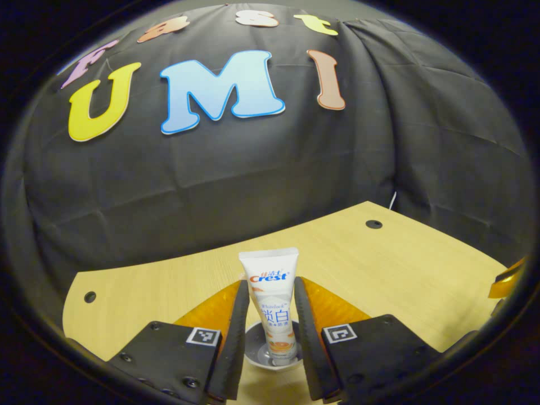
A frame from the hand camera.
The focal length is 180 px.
Report the point-to-point distance between pixel x=349, y=307 and pixel x=358, y=245. I need it in cm. Number only.
39.8
Note to self: check how much farther pixel x=366, y=172 is from the camera than pixel x=358, y=245. I need it in cm. Number only.
28.7
Estimate the camera's range to pixel x=209, y=327. I need it in cm. Number only.
6.8
Under 53cm from the camera, pixel x=332, y=204? Yes or no?
no
I'd like to know the distance between pixel x=237, y=323 and pixel x=332, y=204. I need it in cm. Number only.
66.1
